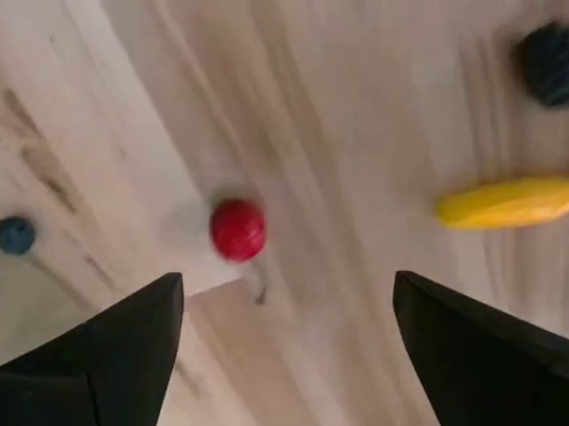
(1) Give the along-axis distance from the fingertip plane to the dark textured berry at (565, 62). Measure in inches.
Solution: Roughly 1.5 in
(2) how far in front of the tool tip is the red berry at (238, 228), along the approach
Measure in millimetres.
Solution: Roughly 41 mm
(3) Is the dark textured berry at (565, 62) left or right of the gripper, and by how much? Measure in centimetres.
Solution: 8.7 cm to the right
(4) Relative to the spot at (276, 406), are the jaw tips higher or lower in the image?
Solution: Higher
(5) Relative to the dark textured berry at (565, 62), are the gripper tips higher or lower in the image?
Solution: Lower
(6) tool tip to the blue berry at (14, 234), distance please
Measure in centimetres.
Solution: Roughly 11.7 cm
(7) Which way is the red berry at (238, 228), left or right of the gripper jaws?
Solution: Left
